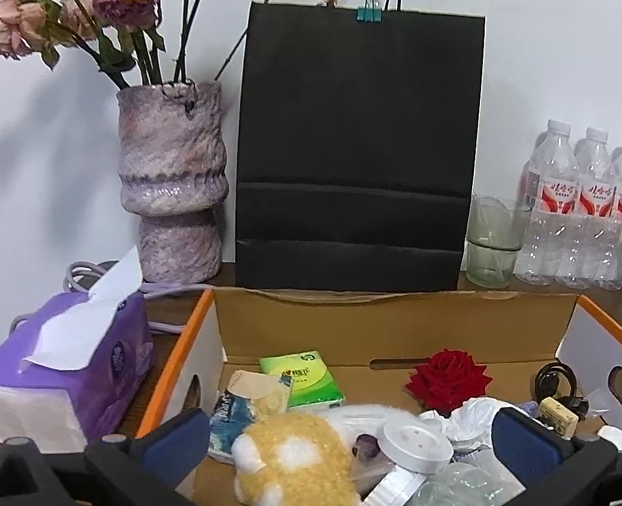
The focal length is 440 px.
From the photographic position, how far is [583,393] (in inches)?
12.46

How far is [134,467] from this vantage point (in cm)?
7.8

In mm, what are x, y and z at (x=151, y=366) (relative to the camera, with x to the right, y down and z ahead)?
(-141, 95, 362)

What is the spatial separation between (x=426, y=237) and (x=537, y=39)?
1.069ft

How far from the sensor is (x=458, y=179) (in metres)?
0.453

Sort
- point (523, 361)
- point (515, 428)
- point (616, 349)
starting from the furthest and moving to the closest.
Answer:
1. point (523, 361)
2. point (616, 349)
3. point (515, 428)

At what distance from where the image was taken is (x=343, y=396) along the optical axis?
0.993 feet

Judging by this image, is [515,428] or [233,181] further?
[233,181]

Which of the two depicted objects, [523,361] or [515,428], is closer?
[515,428]

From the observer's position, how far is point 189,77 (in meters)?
0.547

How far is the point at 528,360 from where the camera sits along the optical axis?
0.367 meters

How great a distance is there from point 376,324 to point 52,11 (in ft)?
1.558

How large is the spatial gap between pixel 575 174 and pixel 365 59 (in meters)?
0.313

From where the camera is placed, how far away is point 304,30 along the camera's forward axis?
431 mm

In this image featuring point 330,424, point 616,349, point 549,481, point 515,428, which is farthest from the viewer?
point 616,349

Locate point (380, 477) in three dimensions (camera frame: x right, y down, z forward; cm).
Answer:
(3.3, 11.0, 19.7)

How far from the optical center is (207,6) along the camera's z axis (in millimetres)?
512

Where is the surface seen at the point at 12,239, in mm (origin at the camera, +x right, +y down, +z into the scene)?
(-521, -39, 646)

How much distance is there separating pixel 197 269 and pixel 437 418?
1.154 feet

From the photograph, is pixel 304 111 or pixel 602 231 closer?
pixel 304 111

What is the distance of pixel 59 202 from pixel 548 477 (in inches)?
28.34

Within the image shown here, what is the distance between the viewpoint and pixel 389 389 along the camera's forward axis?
0.340 m

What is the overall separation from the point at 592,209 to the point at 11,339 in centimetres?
65.4
